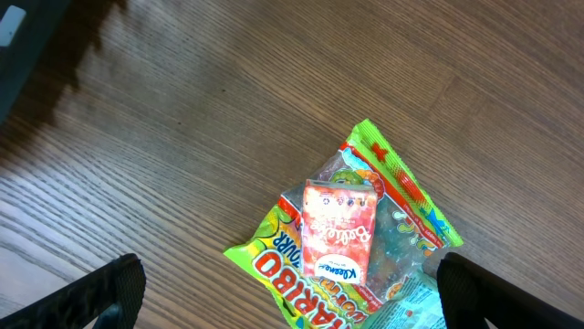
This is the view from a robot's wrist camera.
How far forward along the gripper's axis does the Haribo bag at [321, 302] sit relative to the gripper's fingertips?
4.0 in or so.
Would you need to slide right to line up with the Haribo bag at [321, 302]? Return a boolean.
True
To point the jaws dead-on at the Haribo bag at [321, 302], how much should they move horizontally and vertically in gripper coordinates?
Move 1.0 in right and 5.6 in down.
